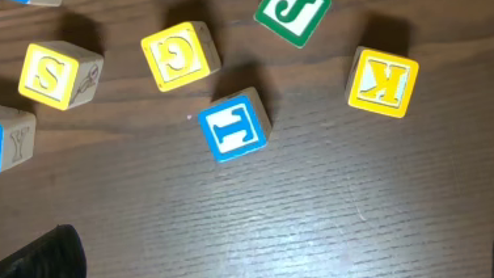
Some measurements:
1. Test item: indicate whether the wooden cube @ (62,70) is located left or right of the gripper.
left
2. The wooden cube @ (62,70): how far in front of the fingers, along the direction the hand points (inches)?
5.7 in
